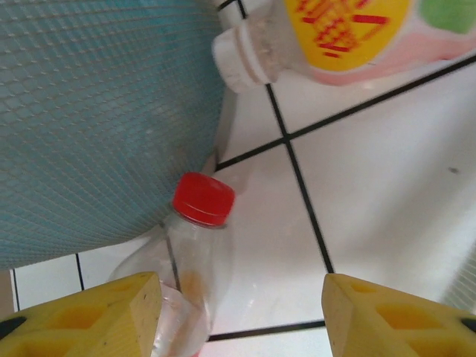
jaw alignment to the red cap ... 0.017 m to the left / 0.001 m up
